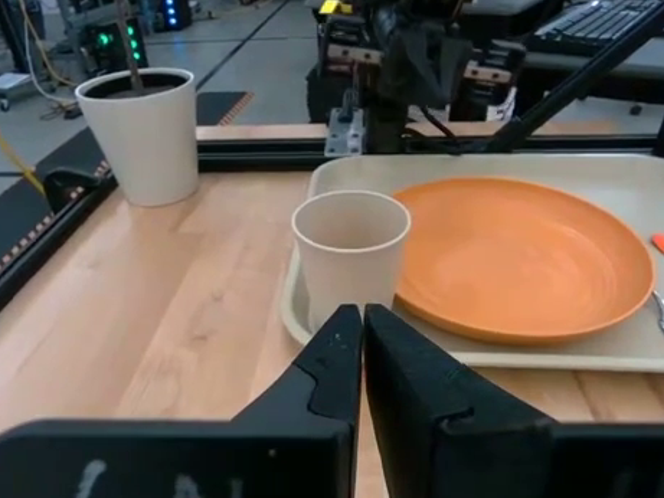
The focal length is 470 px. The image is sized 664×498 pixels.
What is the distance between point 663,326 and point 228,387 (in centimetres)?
34.1

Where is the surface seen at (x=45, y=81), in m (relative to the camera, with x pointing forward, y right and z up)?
(3.803, -2.402, 1.407)

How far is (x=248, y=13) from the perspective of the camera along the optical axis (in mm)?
5338

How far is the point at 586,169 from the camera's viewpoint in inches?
22.89

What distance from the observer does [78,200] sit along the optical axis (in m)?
0.553

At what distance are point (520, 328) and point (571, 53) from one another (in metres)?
0.632

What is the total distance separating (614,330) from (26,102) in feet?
14.824

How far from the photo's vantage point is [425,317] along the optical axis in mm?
361

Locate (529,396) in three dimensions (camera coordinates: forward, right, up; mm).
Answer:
(325, 136, -102)

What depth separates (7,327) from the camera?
398 mm

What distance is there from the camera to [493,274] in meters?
0.429

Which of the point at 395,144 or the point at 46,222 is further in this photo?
the point at 395,144

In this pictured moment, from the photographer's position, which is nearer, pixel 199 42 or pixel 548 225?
pixel 548 225

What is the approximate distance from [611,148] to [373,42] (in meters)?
0.399

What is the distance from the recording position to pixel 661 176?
560mm

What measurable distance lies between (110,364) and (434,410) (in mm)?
360

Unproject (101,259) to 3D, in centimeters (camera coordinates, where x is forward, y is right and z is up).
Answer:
(47.9, -24.1, -1.1)

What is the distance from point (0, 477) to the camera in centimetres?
3.5

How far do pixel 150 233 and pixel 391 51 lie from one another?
318mm

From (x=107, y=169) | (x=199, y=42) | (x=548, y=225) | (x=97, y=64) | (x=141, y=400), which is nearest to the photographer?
(x=141, y=400)

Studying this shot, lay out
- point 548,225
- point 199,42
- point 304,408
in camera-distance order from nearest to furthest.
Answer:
point 304,408 < point 548,225 < point 199,42

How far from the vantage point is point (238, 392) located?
1.102 feet
